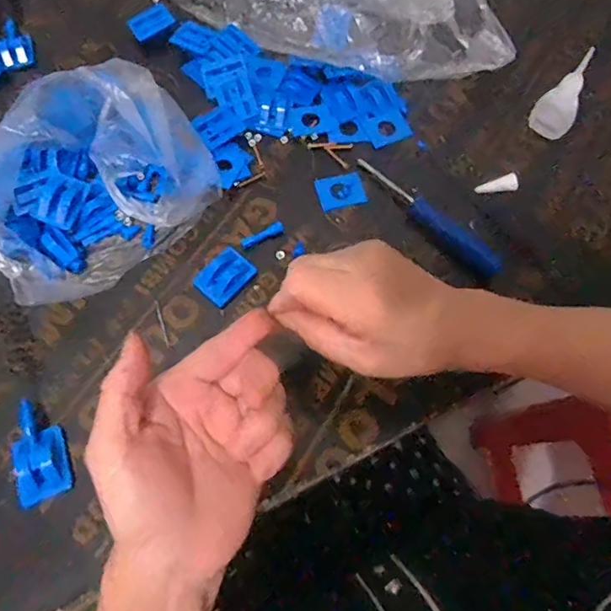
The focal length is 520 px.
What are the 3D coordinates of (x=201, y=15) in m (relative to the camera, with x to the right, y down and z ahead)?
(-0.114, -0.319, 0.540)

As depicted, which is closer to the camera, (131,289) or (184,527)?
(184,527)

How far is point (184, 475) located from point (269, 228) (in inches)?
9.07

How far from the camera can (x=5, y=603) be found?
1.141 ft

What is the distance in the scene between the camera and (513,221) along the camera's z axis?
451mm

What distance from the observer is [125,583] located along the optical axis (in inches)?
10.20

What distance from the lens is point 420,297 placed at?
0.309m

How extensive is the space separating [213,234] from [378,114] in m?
0.200

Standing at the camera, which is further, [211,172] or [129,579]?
[211,172]

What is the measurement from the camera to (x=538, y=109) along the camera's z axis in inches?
18.52

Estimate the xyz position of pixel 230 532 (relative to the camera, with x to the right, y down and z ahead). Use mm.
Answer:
(-39, 117, 285)

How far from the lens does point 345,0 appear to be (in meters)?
0.518

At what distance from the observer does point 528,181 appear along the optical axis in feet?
1.547

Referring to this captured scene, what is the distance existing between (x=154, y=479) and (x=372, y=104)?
1.272 feet

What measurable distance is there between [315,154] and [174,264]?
0.541 feet

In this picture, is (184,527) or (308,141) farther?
(308,141)

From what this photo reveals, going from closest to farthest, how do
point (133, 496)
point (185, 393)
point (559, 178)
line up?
point (133, 496) < point (185, 393) < point (559, 178)

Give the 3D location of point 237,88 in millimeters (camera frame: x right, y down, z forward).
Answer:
(-66, -210, 482)

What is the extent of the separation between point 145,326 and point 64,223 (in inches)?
4.41

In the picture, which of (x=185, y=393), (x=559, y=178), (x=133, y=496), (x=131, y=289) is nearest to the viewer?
(x=133, y=496)

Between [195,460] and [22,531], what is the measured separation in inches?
6.64

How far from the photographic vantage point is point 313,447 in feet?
1.259

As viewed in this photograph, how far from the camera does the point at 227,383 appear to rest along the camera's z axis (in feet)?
0.988
